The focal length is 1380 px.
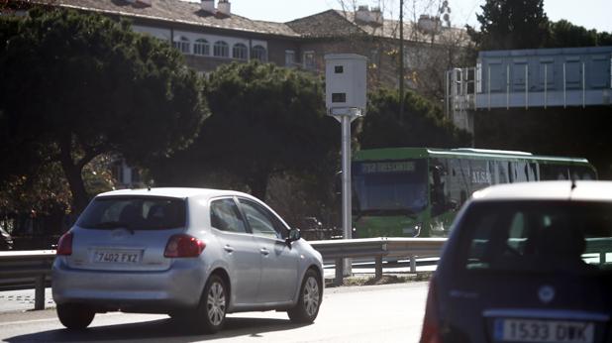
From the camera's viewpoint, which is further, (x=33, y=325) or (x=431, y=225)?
(x=431, y=225)

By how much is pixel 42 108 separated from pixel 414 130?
2331 cm

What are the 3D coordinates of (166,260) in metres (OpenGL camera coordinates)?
(-1.33, -0.85, -13.16)

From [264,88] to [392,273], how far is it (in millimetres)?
31010

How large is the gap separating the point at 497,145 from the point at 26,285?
55.8m

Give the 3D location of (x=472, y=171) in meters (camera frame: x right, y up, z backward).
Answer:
(4.83, -0.01, -39.78)

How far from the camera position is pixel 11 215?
56.0 metres

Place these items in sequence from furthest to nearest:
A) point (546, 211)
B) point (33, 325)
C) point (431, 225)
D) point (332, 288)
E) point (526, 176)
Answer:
point (526, 176)
point (431, 225)
point (332, 288)
point (33, 325)
point (546, 211)

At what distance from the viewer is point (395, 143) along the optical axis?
6462 cm

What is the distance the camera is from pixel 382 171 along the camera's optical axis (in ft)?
125

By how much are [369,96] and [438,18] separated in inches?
478

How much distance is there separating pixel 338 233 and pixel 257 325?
4079 cm

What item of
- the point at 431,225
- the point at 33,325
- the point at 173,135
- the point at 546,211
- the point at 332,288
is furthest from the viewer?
the point at 173,135

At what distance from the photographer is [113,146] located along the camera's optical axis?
51.0 metres

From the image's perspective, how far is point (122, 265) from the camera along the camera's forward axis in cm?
1326

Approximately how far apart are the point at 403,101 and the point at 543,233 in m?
56.9

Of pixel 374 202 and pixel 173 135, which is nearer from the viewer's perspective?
pixel 374 202

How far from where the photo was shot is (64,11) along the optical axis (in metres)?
51.2

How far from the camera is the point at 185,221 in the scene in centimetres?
1339

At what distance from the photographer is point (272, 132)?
59.4 meters

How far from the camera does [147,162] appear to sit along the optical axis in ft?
173

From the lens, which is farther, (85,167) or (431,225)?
(85,167)

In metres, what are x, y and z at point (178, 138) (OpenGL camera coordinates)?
(-4.88, 1.27, -52.75)
